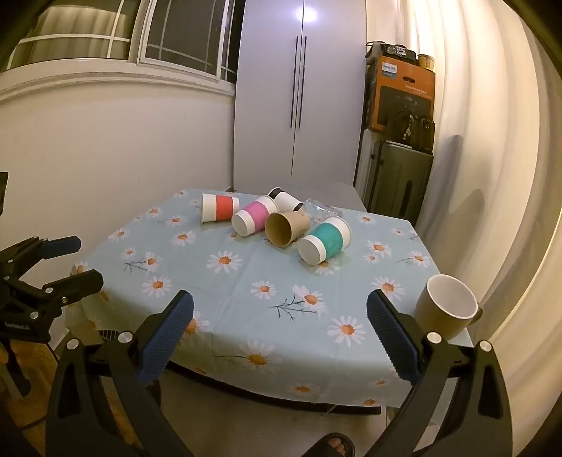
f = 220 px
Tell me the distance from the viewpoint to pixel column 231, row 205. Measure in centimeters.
50.7 cm
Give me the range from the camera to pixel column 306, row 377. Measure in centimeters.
24.1 cm
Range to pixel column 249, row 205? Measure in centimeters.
47.1 cm
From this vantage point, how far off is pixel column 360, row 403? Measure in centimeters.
25.1 cm
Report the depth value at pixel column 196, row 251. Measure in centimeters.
41.1 cm
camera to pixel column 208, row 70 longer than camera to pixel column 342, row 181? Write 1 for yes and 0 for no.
0
